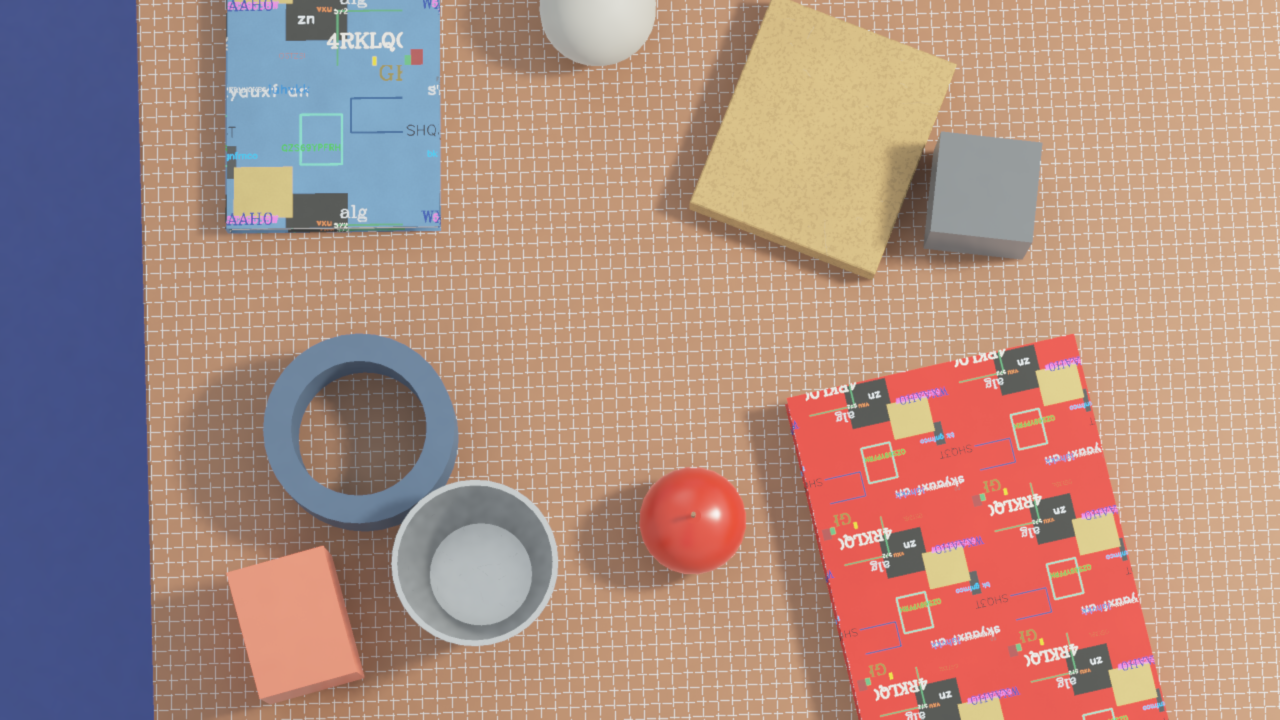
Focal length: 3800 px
<question>Say the depth of the cube @ (982, 195).
a) 1.50 meters
b) 2.13 meters</question>
<answer>b</answer>
<question>The cup @ (474, 562) is how far from the camera?
a) 2.16 meters
b) 3.72 meters
c) 1.25 meters
d) 6.42 meters</question>
<answer>a</answer>
<question>Compute the norm of the vector from the block @ (295, 625) to the cup @ (474, 562).
a) 0.06 meters
b) 0.24 meters
c) 0.03 meters
d) 0.12 meters</question>
<answer>d</answer>
<question>Work out how far the block @ (295, 625) is from the camera's viewpoint.
a) 2.10 meters
b) 4.09 meters
c) 1.08 meters
d) 0.55 meters</question>
<answer>a</answer>
